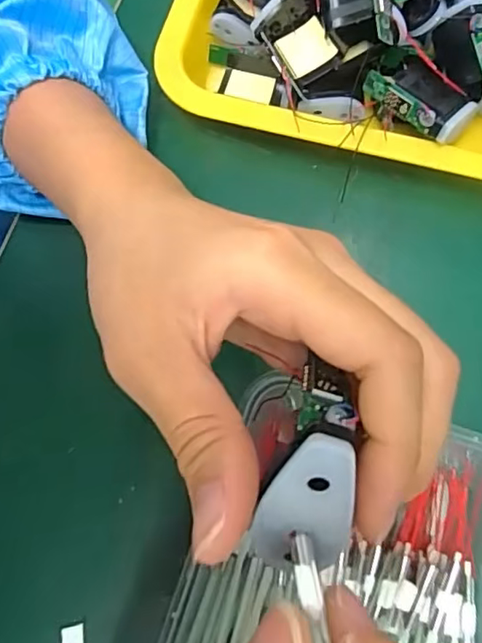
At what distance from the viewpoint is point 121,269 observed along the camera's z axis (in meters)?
0.17

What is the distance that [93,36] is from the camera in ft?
0.87

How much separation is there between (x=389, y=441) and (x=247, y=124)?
181mm

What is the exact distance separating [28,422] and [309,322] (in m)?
0.18

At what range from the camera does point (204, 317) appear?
159mm

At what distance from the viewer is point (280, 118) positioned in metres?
0.26

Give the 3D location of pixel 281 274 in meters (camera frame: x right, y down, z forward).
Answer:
(0.011, -0.013, 0.142)

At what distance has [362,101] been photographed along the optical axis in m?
0.27

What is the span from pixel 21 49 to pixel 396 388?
22.1cm

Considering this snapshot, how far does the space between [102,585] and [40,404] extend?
0.259 ft

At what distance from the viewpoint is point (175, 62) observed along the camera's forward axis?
277 millimetres

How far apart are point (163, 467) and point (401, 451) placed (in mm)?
154

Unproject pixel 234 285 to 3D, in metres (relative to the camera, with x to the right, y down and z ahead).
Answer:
(-0.001, -0.011, 0.148)

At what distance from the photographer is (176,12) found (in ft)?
0.92

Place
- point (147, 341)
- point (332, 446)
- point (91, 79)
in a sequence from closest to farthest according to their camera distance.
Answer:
point (332, 446) < point (147, 341) < point (91, 79)

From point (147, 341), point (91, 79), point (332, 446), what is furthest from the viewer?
point (91, 79)

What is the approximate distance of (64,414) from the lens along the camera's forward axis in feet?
0.92

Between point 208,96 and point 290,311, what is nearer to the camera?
point 290,311

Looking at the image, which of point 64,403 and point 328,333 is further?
point 64,403

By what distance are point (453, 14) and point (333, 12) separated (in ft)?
0.21

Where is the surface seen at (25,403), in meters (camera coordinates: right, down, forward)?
(-0.097, 0.032, 0.285)

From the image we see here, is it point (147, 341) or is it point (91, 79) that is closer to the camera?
point (147, 341)

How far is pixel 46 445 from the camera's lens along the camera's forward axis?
0.921ft
